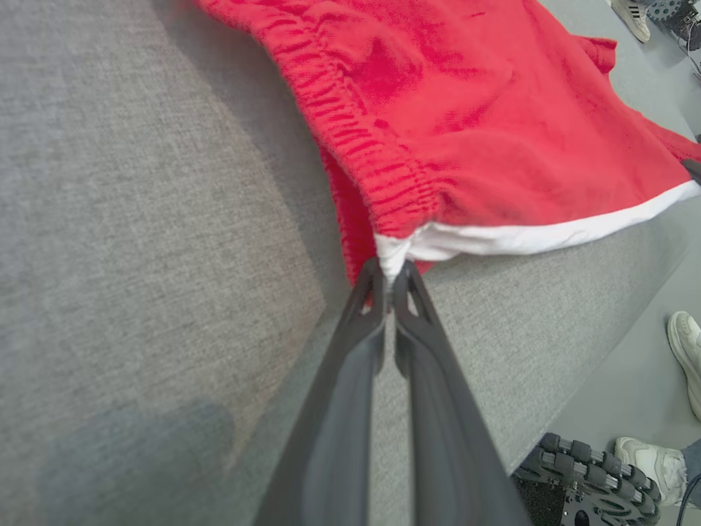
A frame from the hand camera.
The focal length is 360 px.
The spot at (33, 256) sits 0.085 m from the camera.
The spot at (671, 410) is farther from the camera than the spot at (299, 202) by 0.617 m.
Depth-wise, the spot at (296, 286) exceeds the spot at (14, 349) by 0.033 m.
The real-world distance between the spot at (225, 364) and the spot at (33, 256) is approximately 0.052 m.
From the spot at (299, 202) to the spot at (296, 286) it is 0.028 m.
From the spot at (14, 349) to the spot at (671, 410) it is 1.079 m.
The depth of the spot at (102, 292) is 0.090 m.
